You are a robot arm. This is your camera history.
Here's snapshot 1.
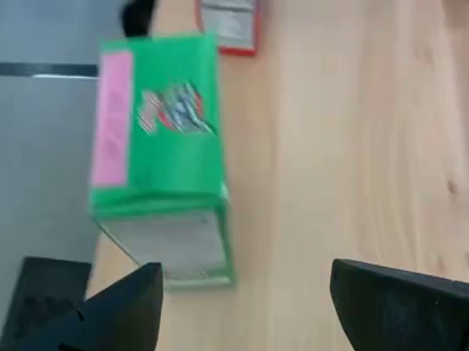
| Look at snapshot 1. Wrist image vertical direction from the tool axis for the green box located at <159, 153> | up |
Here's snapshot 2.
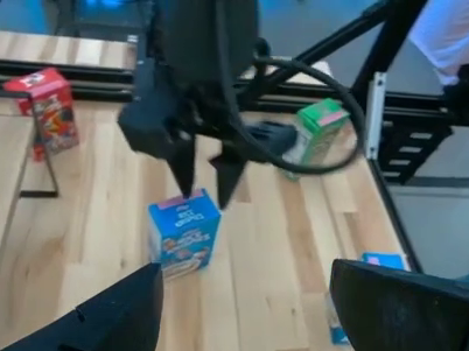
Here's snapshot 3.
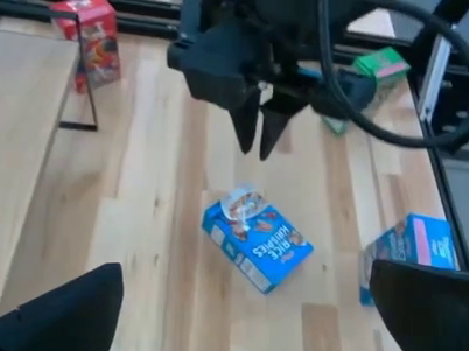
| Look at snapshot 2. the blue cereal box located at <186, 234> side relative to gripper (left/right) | left |
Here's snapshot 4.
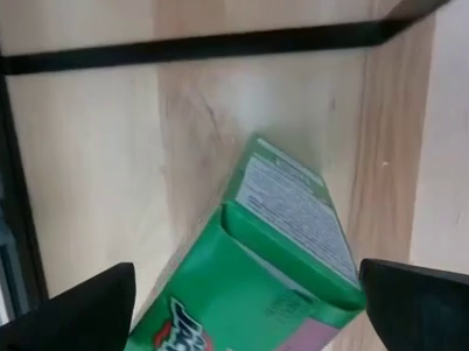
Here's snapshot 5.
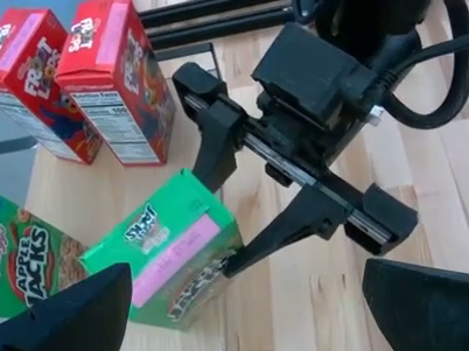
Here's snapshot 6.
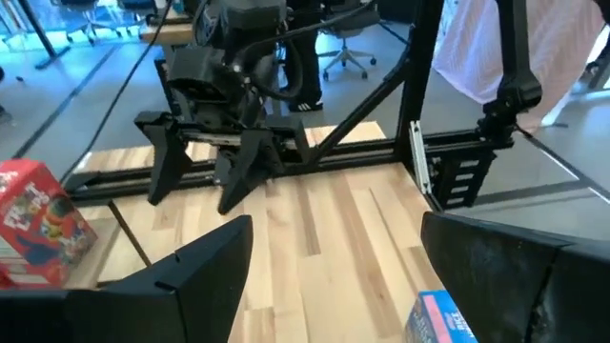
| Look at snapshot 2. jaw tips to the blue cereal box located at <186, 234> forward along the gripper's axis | 29 cm |
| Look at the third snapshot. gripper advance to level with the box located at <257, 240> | 32 cm |
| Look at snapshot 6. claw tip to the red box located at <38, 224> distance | 34 cm |
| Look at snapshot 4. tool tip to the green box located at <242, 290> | 2 cm |
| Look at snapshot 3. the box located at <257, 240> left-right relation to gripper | right |
